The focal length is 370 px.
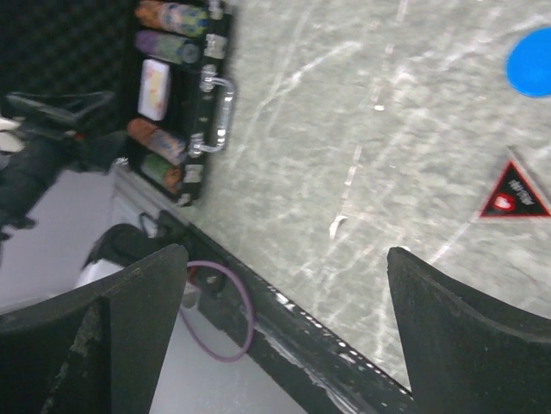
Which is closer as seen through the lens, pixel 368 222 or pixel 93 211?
pixel 368 222

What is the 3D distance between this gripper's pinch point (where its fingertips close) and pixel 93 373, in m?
0.080

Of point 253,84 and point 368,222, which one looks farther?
point 253,84

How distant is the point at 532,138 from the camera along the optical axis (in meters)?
0.278

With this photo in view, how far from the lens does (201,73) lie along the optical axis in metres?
0.514

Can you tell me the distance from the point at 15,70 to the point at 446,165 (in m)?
0.638

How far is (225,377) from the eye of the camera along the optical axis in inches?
23.09

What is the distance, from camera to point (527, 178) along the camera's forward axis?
0.281 meters

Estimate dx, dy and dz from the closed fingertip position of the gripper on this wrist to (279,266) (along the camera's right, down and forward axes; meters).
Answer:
(0.002, 0.059, 0.339)

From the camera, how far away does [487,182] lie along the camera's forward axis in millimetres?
303

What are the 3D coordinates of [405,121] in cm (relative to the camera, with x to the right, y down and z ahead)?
(12.6, -8.2, 35.1)

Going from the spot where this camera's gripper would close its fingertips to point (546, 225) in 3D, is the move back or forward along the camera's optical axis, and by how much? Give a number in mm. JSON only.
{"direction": "forward", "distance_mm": 126}

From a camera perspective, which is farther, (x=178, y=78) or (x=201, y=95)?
(x=178, y=78)

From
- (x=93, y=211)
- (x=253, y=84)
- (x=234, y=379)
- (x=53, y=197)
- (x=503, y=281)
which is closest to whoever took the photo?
(x=503, y=281)

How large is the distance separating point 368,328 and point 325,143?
20.9 centimetres

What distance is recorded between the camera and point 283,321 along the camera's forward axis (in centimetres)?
48.8

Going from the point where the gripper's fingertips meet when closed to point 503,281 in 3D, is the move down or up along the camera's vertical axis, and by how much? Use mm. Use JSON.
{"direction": "down", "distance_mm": 45}

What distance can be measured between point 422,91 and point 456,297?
0.296 metres

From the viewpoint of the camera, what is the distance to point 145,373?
0.114 metres

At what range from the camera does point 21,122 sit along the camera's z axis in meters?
0.509

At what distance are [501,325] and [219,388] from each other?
60.9 centimetres

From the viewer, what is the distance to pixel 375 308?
39.0cm

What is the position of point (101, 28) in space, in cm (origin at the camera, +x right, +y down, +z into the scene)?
(-28.4, -29.0, 62.3)

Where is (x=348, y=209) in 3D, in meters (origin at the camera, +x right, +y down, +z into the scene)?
(0.080, 0.002, 0.406)

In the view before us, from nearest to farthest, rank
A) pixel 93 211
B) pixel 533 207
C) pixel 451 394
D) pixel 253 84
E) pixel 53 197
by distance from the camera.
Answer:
pixel 451 394, pixel 533 207, pixel 253 84, pixel 53 197, pixel 93 211

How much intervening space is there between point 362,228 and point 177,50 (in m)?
0.364

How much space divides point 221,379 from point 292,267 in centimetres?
25.4
